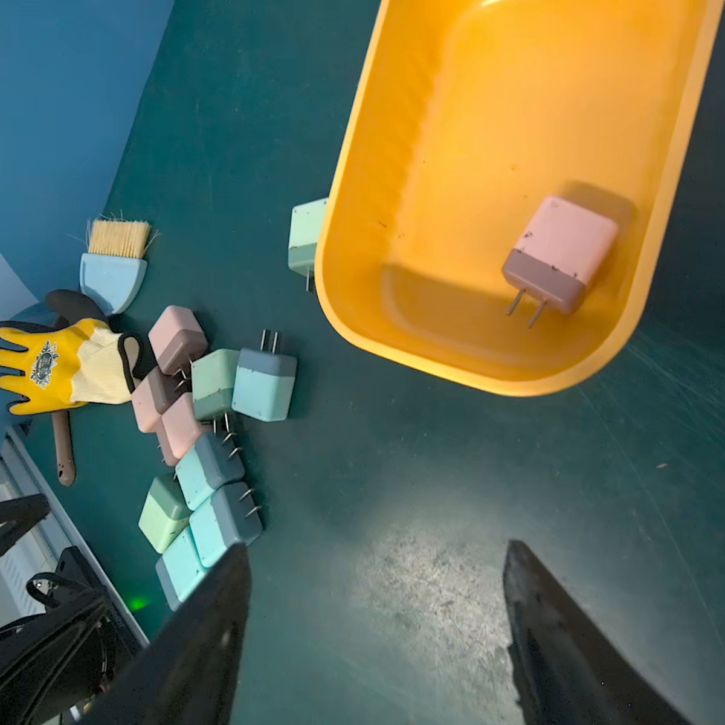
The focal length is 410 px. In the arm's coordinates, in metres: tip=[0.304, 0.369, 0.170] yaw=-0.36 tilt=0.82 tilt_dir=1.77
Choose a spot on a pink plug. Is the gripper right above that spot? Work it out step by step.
Pink plug: at (560, 255)
Spot straight below the gripper: (514, 496)
Error right in the picture ≈ 0.036 m
Error up in the picture ≈ 0.114 m
Picture right, in the arm's axes = (cos(yaw), sin(yaw)) = (cos(-0.36), sin(-0.36)) = (0.936, -0.352)
Picture up, in the arm's axes = (-sin(yaw), cos(yaw)) = (0.352, 0.936)
Move = error right × picture right + error up × picture up = 0.036 × (0.936, -0.352) + 0.114 × (0.352, 0.936) = (0.074, 0.094) m
Target = tip + move = (0.304, 0.369) + (0.074, 0.094) = (0.378, 0.463) m
Length of the move = √(0.074² + 0.094²) = 0.120 m
Lined up (within 0.02 m)? 0.120 ≥ 0.02, so no
